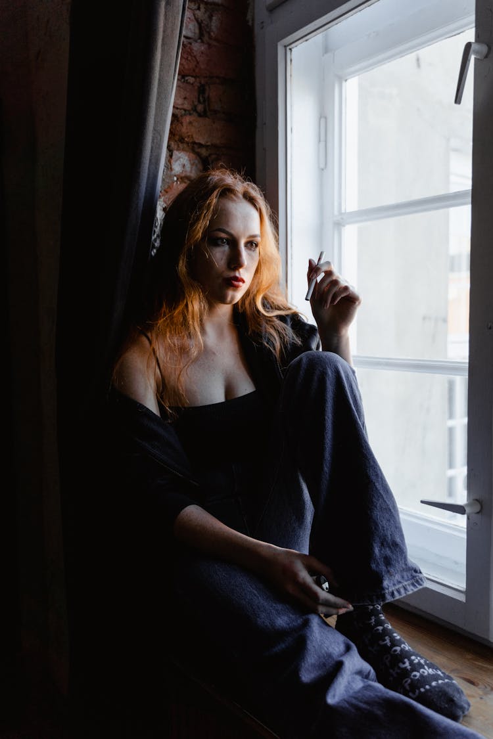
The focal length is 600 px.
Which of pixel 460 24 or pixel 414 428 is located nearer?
pixel 460 24

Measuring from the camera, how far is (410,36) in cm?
148

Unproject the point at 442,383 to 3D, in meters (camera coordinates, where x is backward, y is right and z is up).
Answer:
(-3.04, 0.99, -0.07)

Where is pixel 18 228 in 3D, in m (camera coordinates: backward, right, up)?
(-1.80, -0.68, 0.42)

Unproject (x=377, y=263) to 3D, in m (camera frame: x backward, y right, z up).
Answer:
(-2.19, 0.47, 0.39)

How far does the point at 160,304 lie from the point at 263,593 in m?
0.69

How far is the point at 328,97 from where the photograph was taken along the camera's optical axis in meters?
1.72

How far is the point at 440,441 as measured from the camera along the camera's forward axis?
2.92 m

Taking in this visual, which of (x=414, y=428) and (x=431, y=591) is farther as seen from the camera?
(x=414, y=428)

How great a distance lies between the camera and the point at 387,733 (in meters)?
0.87

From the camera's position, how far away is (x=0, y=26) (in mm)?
1724

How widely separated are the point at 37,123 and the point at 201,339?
2.87ft

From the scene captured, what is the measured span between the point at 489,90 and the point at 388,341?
1.12 m

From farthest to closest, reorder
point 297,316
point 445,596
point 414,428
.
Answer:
point 414,428, point 297,316, point 445,596

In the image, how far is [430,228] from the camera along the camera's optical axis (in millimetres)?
2732

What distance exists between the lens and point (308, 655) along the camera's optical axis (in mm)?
968

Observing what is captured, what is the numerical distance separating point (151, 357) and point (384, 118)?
1.33m

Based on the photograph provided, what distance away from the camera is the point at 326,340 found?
1.50 m

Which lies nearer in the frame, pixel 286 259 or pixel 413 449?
pixel 286 259

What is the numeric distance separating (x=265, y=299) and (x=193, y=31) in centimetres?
79

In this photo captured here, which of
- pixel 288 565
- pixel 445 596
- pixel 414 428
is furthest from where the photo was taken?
pixel 414 428

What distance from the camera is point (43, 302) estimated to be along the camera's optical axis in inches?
70.6

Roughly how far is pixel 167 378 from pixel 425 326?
1497 millimetres
